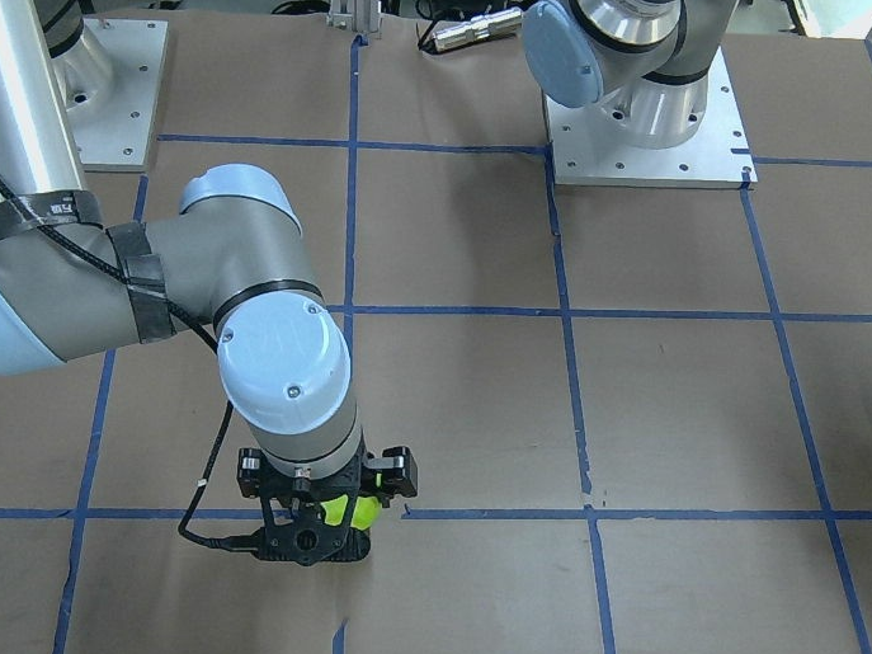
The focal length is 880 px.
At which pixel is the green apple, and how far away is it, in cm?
(335, 507), 64.9 cm
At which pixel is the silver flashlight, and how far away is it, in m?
(479, 28), 1.186 m
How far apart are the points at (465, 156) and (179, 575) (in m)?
0.602
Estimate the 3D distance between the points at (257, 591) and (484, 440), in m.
0.269
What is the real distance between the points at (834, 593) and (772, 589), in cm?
5.9
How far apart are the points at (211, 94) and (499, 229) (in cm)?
41.4
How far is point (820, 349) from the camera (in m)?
0.978
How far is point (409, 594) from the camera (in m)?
0.818
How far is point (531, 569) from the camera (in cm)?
83.4
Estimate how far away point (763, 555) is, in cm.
85.8
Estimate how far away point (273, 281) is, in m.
0.562
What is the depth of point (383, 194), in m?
1.054
